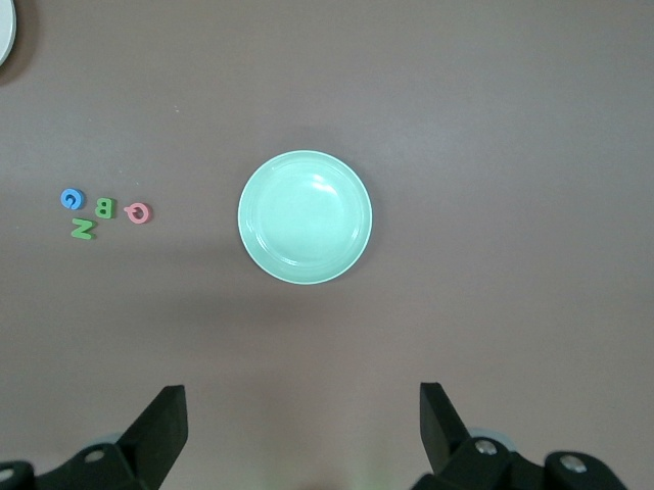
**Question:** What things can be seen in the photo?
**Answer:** A plate, four colourful letters, a partly visible white object and gripper fingers.

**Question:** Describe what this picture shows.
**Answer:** A mint-green plate sits on a plain grey surface with four small colourful letters to its left, a white rounded object cut off at the top left corner, and two black gripper fingers at the bottom.

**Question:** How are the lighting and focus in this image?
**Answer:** The lighting is soft with a few reflections, and the objects are in fairly clear focus.

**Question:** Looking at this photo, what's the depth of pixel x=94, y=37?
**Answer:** 0.575 meters

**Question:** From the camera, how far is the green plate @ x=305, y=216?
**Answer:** 0.605 meters

